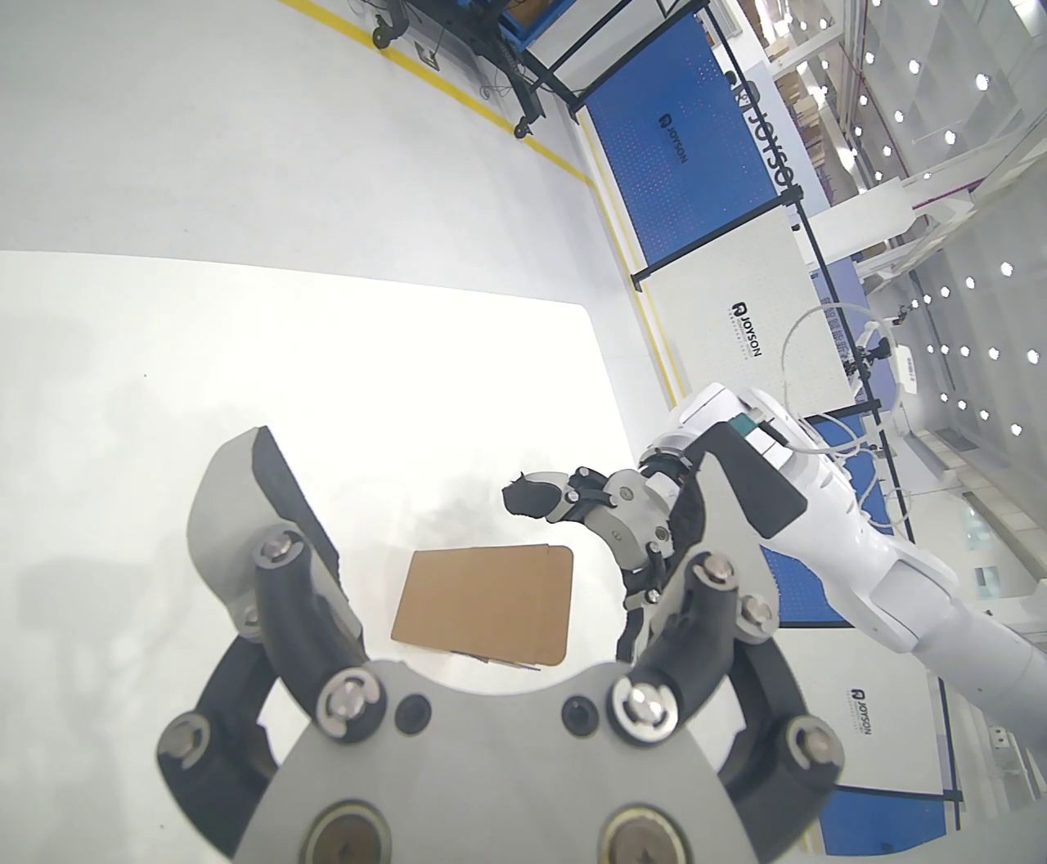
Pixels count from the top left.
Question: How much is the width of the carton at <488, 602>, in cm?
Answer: ~7.6 cm

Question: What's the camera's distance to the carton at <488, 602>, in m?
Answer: ~0.279 m

